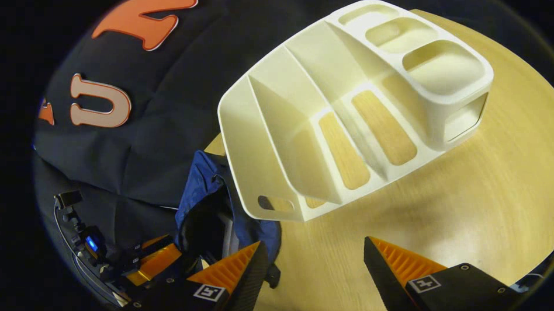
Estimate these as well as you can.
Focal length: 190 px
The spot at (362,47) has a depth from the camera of 7 in.
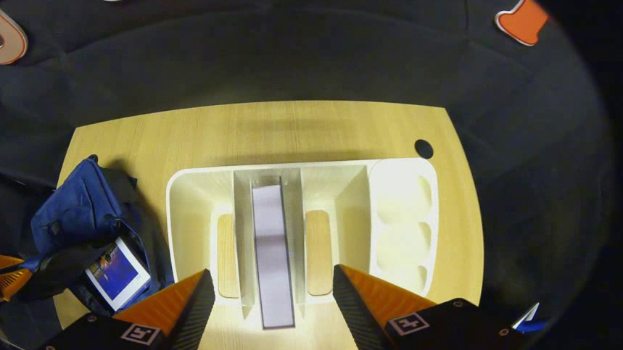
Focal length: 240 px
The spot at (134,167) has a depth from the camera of 16 in.
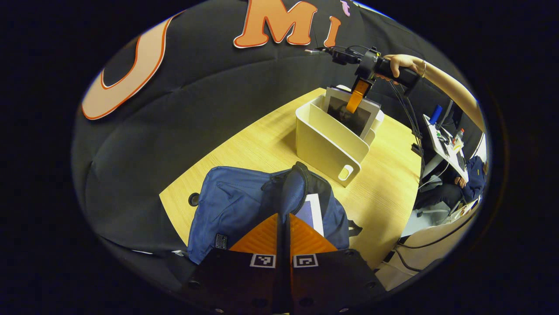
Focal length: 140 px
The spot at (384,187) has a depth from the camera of 16 in.
